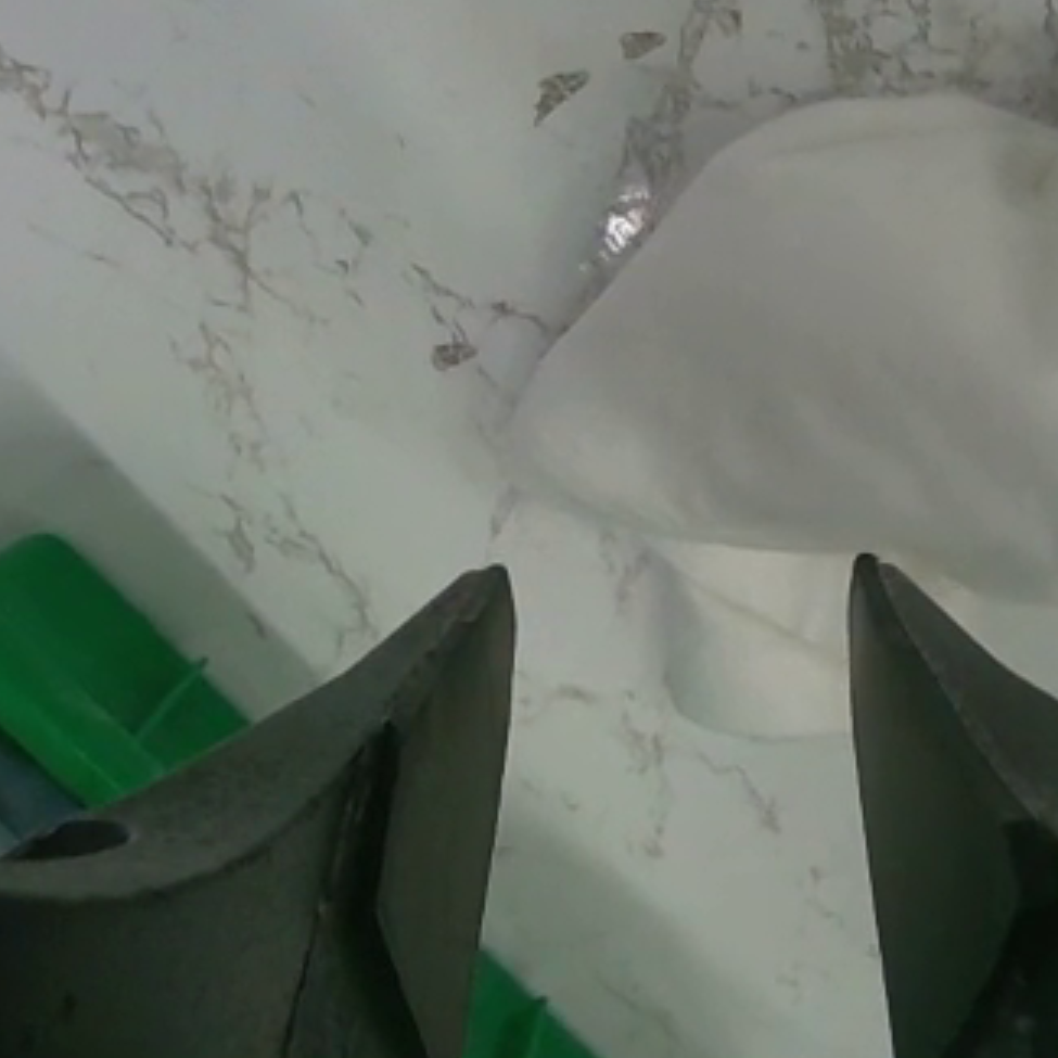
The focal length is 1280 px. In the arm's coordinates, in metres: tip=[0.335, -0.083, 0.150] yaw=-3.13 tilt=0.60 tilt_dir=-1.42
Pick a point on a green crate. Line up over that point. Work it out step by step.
Green crate: at (30, 639)
Where the gripper would land: (725, 401)
Error right in the picture: about -0.143 m
Error up in the picture: about -0.052 m
Picture right, in the arm's axes = (cos(yaw), sin(yaw)) = (cos(-3.13), sin(-3.13)) = (-1.000, -0.012)
Picture up, in the arm's axes = (-sin(yaw), cos(yaw)) = (0.012, -1.000)
Move = error right * picture right + error up * picture up = -0.143 * (-1.000, -0.012) + (-0.052) * (0.012, -1.000) = (0.142, 0.054) m
Goal = tip + move = (0.335, -0.083) + (0.142, 0.054) = (0.477, -0.029) m
Length of the move = sqrt(0.142^2 + 0.054^2) = 0.152 m
Lined up before the move (within 0.02 m)? 0.152 >= 0.02, so no
